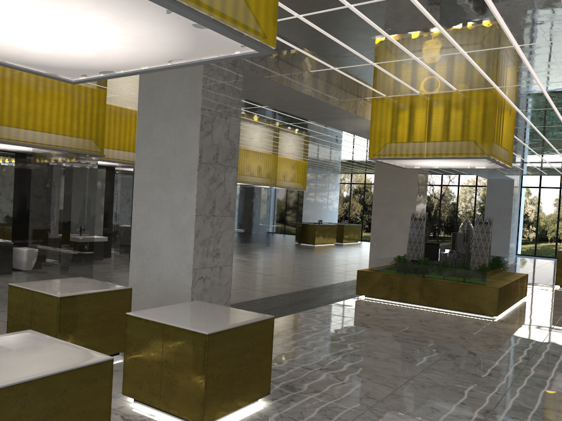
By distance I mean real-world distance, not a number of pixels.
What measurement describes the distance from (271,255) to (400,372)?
20.1m

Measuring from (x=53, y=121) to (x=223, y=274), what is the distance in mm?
7097

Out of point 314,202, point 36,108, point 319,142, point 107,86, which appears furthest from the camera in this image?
point 314,202

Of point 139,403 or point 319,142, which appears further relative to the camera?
point 319,142

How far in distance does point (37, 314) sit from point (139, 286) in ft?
10.4

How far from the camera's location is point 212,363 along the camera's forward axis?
20.0 feet

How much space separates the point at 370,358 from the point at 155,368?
4.95 meters

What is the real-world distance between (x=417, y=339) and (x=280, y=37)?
6801mm

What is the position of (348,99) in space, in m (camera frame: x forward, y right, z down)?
(15.85, 1.79, -3.08)

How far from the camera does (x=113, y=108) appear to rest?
18132mm

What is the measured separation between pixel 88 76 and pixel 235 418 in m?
4.65

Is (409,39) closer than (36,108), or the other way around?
(409,39)

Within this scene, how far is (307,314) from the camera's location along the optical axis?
1382 centimetres

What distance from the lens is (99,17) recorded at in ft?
14.5

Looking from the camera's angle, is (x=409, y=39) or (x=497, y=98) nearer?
(x=409, y=39)

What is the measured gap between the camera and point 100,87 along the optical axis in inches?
606

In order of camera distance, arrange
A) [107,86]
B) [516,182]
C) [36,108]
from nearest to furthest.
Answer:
[36,108], [107,86], [516,182]

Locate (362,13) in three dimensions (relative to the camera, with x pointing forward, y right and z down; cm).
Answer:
(957, 131, -328)

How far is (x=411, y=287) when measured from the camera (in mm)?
16451

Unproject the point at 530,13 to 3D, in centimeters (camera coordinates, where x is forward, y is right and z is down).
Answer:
(976, 385, -313)

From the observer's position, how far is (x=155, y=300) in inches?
407

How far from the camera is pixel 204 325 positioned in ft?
20.9

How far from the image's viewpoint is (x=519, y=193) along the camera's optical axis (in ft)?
145
